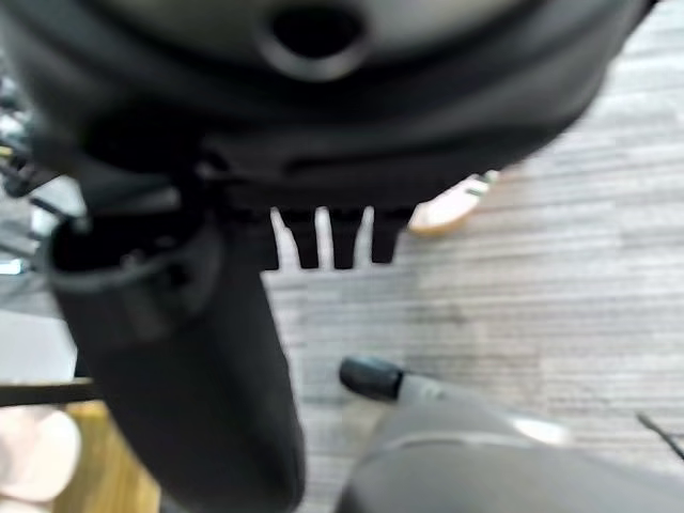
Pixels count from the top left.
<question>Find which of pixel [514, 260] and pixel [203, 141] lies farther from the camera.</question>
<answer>Pixel [514, 260]</answer>
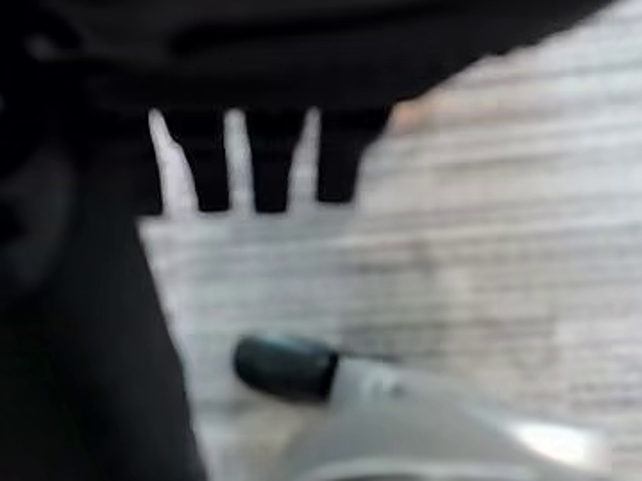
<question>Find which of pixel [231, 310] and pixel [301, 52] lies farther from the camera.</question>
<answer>Pixel [231, 310]</answer>
